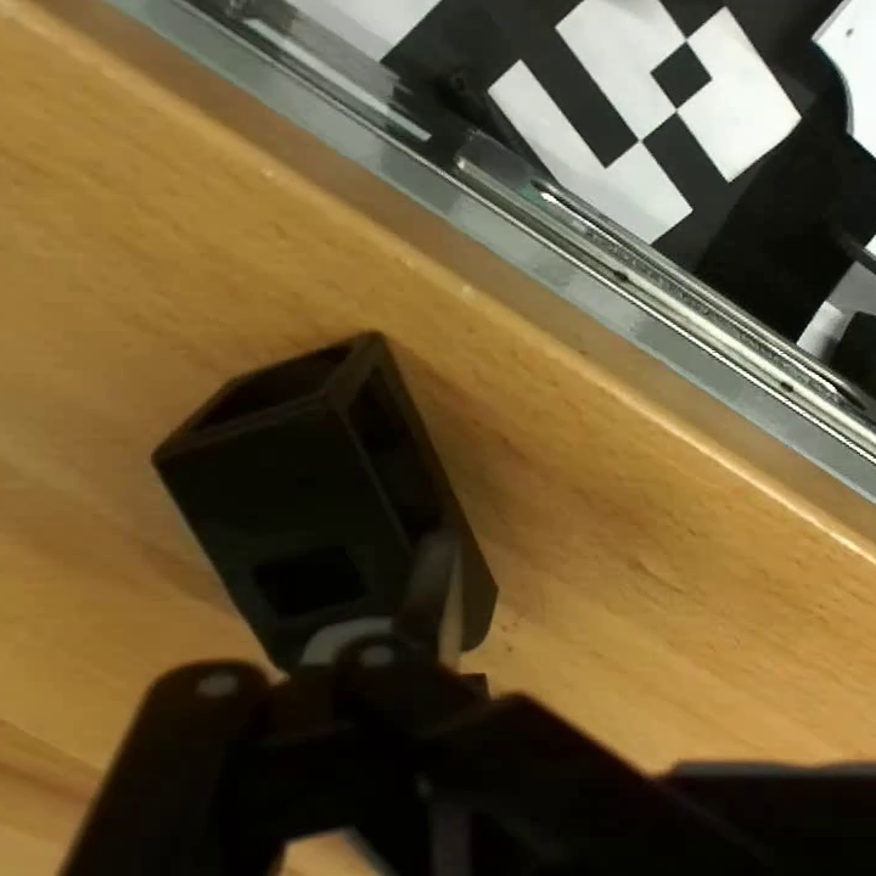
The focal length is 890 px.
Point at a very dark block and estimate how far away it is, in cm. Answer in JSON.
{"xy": [301, 470], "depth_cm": 19.0}
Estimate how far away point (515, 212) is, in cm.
28.4
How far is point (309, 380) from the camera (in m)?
0.204
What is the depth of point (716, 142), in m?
0.408
